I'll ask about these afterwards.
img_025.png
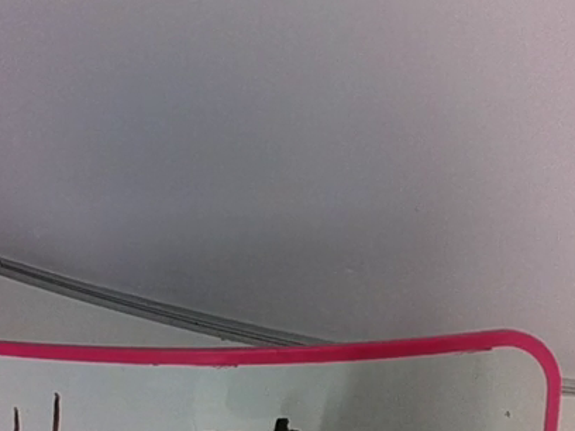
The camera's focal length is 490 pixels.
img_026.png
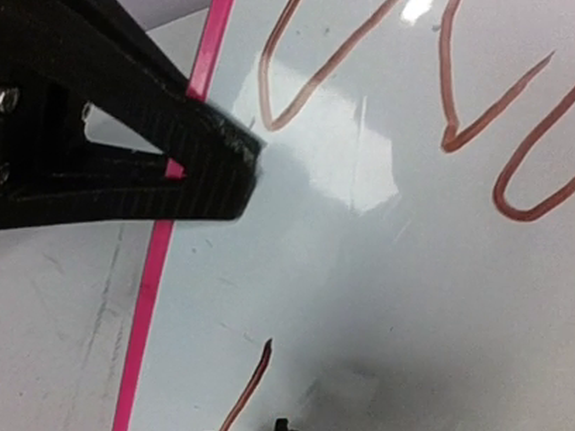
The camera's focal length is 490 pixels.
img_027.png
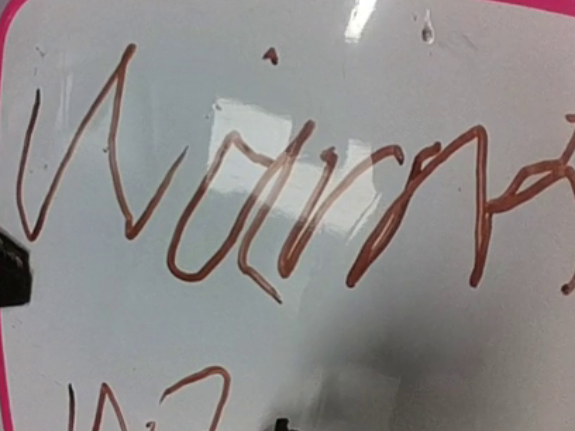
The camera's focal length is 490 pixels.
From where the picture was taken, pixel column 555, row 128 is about 10.9cm away.
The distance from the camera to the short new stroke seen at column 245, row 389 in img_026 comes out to 13.2cm.
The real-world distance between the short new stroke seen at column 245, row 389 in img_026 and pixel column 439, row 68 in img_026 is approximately 9.9cm.
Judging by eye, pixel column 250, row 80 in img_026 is 11.5cm from the camera.
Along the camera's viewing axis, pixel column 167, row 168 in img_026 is 12.0cm out.
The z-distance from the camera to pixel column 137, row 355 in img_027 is 15.0cm.
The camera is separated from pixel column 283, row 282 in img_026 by 12.3cm.
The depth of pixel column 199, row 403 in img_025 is 16.4cm.
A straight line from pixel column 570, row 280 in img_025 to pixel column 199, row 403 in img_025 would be 39.2cm long.
